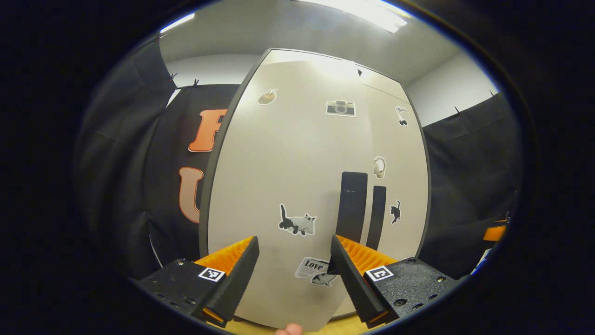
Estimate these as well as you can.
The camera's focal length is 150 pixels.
Which one is farther, camera-wise: the spot at (x=259, y=123) or the spot at (x=183, y=161)?

The spot at (x=183, y=161)

Is the gap between the camera and the spot at (x=256, y=157) smaller than 40 cm?

Yes

Find the distance between the spot at (x=258, y=172) and the camera. (Unit: centimetres) Roughly is fine.

Roughly 22 cm

How far back from the lens is the spot at (x=242, y=197)? (Unit: centimetres) Roughly is fine.

Roughly 21 cm

Now find how far the spot at (x=171, y=136) is from the spot at (x=266, y=143). (Unit: centimetres) Roughly is fine.

Roughly 81 cm

Between the spot at (x=171, y=136) and the spot at (x=266, y=143), which is further from where the shot was taken?

The spot at (x=171, y=136)

